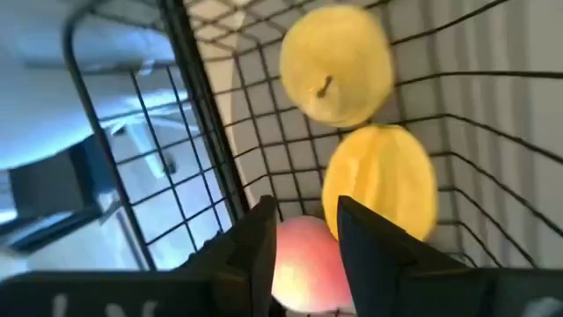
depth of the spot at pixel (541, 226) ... 19.6 cm
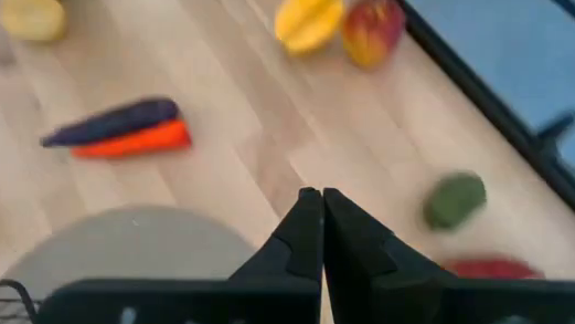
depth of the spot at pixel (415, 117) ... 46.2 cm
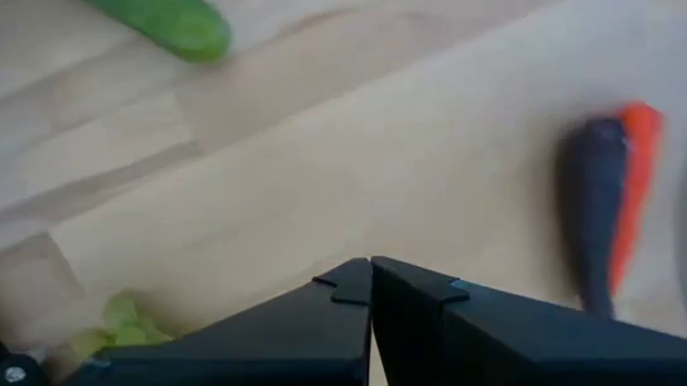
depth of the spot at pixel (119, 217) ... 24.8 cm
